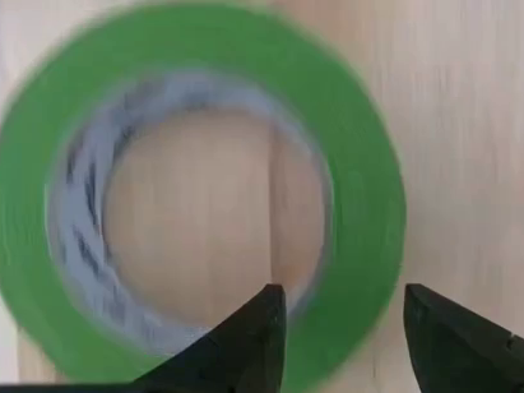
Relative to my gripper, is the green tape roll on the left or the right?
left
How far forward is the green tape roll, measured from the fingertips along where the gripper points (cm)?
2.9 centimeters
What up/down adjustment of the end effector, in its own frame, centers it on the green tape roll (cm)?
6.3 centimeters up
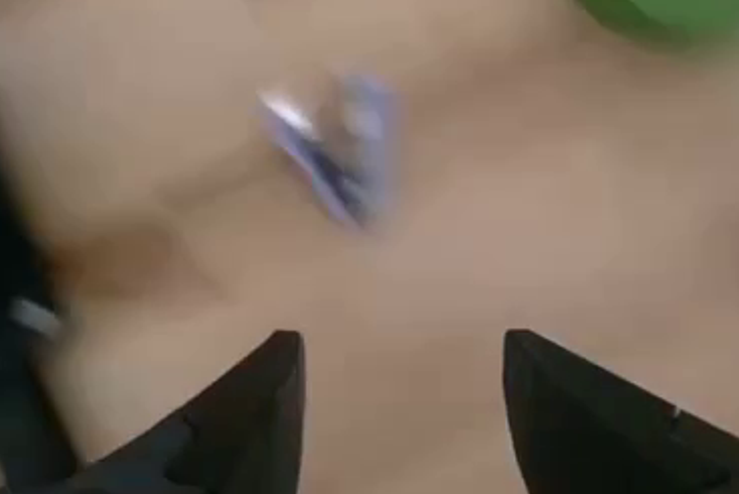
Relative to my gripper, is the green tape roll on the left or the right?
right
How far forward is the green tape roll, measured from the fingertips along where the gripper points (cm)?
17.7 centimeters
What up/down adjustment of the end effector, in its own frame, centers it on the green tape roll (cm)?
6.0 centimeters up
